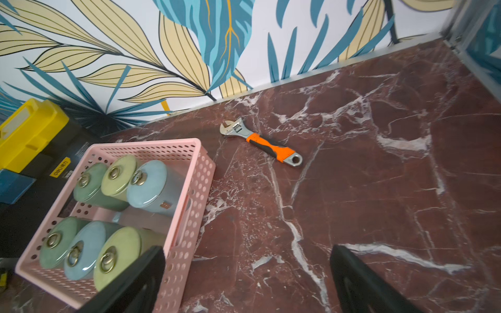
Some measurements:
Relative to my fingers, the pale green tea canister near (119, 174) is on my left.
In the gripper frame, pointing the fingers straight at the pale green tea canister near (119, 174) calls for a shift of 0.24m left and 0.09m down.
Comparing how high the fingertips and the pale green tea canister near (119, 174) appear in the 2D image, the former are lower.
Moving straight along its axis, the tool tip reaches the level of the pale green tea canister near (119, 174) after 0.21m.
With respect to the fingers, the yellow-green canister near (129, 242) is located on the left.
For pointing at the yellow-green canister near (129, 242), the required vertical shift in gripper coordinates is down.
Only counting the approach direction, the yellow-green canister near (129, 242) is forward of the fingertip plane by 0.11m.
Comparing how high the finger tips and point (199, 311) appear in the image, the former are higher.
